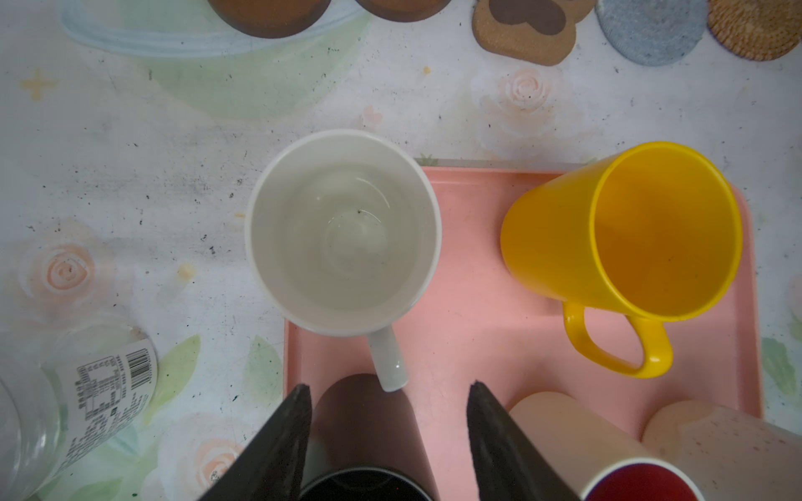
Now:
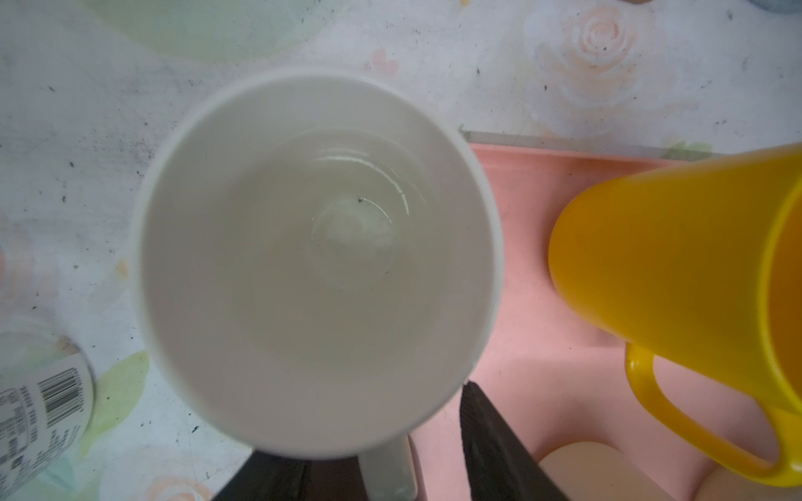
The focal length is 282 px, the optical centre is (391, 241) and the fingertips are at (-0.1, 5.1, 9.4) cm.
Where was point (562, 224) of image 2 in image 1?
[508, 221]
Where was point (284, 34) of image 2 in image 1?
[301, 99]
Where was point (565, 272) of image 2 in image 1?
[511, 254]
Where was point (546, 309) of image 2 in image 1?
[505, 287]
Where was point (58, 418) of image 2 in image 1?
[137, 383]
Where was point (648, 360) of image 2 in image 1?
[580, 313]
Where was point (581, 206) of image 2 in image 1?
[518, 206]
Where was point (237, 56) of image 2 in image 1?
[267, 115]
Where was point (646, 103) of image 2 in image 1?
[564, 132]
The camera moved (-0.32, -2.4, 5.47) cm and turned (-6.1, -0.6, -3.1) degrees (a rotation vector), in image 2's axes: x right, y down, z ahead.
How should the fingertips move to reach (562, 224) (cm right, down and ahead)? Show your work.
In image 1: (508, 221)
Lens distortion: small
Without the rotation = (508, 221) rotated by (6.1, 0.6, 3.1) degrees = (515, 197)
Disparity in x = 515 − 562 = -47 px
Pixels from centre = 515 − 391 = 124 px
Depth = (focal length × move right − pixels from centre × move ahead) / disparity = (282 × (-0.32) − 124 × 5.47) / (-47) = (-90.24 − 678.28) / (-47) = -768.52 / (-47) = 16.4 cm
Right of the camera = (x − centre x) × depth / focal length = (562 − 391) × 16.4 / 282 = 9.9 cm
Down from the camera = (y − centre y) × depth / focal length = (224 − 241) × 16.4 / 282 = -1.0 cm
Offset = (right, down, depth) − fingertips = (9.9, -1.0, 16.4) − (-0.1, 5.1, 9.4) = (10.0, -6.1, 7.0) cm
Would the fingertips close on that exact spot? no
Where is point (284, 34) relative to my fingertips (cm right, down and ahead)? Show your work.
In image 1: (301, 99)
Lens distortion: small
Without the rotation = (301, 99) rotated by (6.1, 0.6, 3.1) degrees = (308, 55)
Disparity in x = 308 − 284 = 24 px
Pixels from centre = 308 − 391 = -83 px
Depth = (focal length × move right − pixels from centre × move ahead) / disparity = (282 × (-0.32) − (-83) × 5.47) / 24 = (-90.24 − (-454.01)) / 24 = 363.77 / 24 = 15.2 cm
Right of the camera ≈ -5.7 cm
Down from the camera ≈ -10.4 cm
Offset = (right, down, depth) − fingertips = (-5.7, -10.4, 15.2) − (-0.1, 5.1, 9.4) = (-5.6, -15.5, 5.8) cm
Would the fingertips close on that exact spot? no
